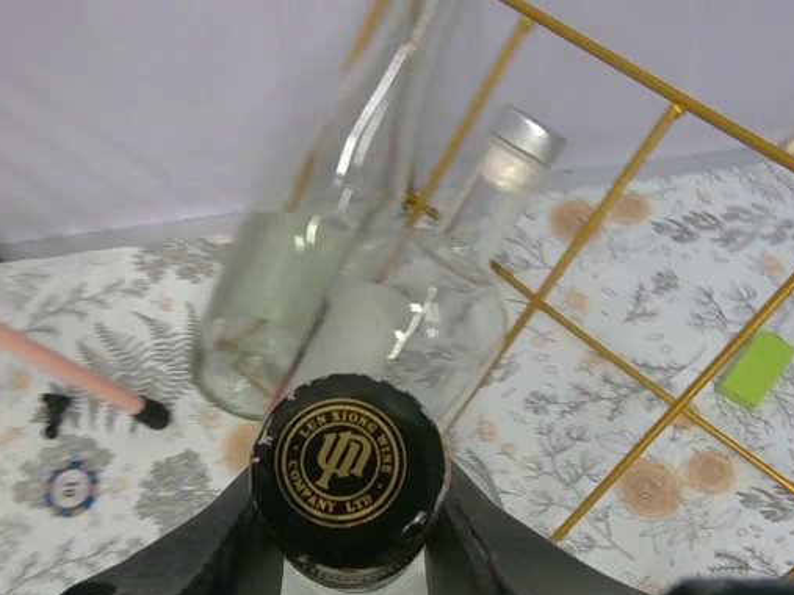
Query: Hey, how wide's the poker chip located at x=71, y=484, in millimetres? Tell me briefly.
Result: It's about 37 mm across.
